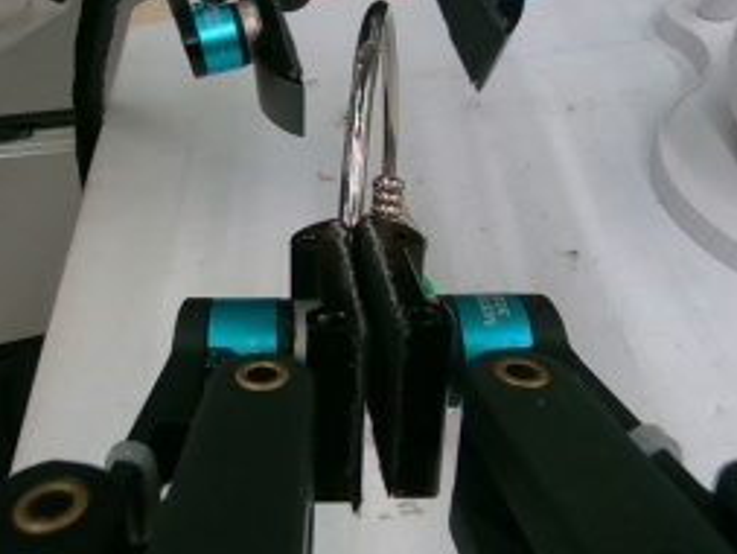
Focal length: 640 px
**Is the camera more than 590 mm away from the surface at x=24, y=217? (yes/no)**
Yes.

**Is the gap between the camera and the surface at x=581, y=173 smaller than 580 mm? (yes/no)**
Yes.

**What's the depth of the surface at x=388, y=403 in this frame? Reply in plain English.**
In camera coordinates, the surface at x=388, y=403 has a depth of 86 mm.

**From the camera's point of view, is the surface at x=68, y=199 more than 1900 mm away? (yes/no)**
No.

